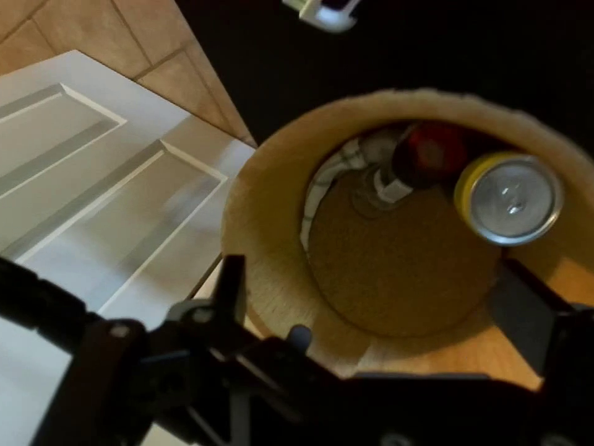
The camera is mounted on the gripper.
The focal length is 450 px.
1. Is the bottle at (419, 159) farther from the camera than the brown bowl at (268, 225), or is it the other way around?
the brown bowl
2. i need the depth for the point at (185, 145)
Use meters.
1.135 m
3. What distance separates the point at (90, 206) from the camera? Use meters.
0.906 m
